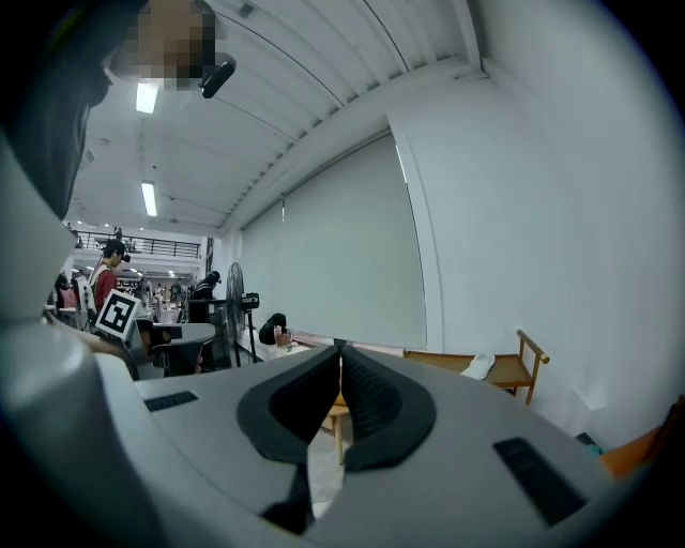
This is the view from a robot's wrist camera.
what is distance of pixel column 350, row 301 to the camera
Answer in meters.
Maybe 1.441 m.
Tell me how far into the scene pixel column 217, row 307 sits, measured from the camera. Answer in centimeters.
Roughly 168.0 cm from the viewpoint.
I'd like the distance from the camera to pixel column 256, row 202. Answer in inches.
I'd estimate 93.3 in.
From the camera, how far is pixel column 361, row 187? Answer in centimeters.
Maybe 141.1 cm.
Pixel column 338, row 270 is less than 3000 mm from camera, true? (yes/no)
yes
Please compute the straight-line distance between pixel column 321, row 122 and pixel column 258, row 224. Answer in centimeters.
Close to 199.5 cm.
